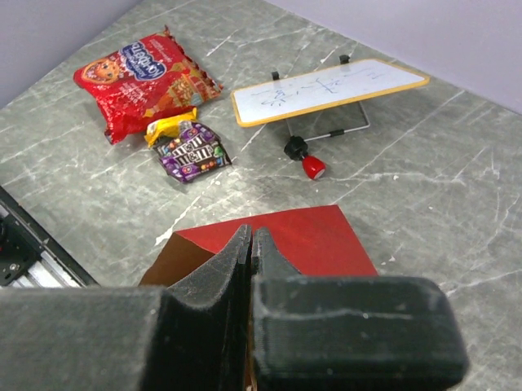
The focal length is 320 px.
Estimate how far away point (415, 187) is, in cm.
55.2
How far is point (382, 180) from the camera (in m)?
0.562
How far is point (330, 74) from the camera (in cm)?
59.9
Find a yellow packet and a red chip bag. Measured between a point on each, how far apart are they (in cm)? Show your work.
Yellow packet: pixel (167, 126), depth ≈ 58.8 cm
Red chip bag: pixel (145, 83), depth ≈ 60.0 cm
Offset across the image ≈ 9.6 cm
Depth offset = 60.0 - 58.8 = 1.2 cm
Distance = √(offset across the image² + depth offset²) = √(9.6² + 1.2²) = 9.7 cm
